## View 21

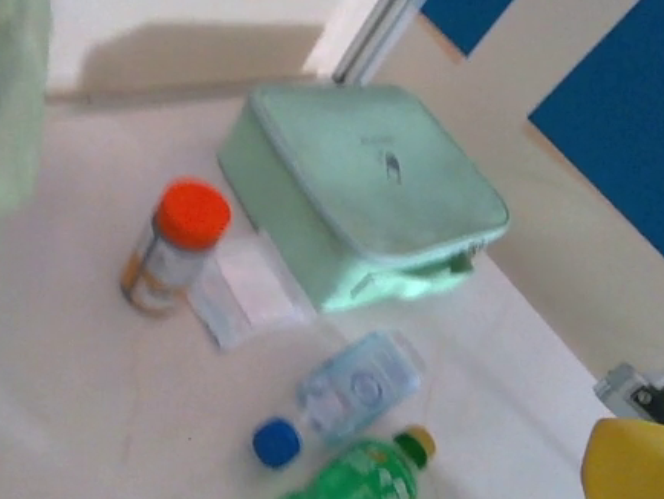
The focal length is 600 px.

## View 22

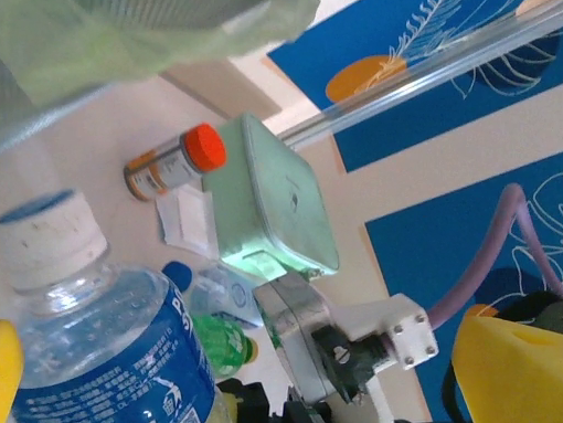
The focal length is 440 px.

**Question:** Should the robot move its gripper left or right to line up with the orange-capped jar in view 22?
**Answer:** Left.

